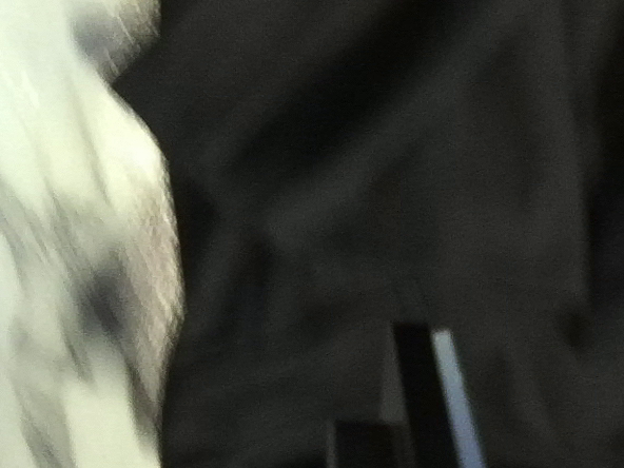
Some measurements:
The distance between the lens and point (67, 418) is 41 cm.
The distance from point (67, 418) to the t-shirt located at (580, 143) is 20 cm.
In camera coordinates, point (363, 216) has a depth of 35 cm.
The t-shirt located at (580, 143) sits 36 cm from the camera.
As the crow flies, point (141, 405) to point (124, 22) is 13 cm.
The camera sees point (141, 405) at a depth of 40 cm.
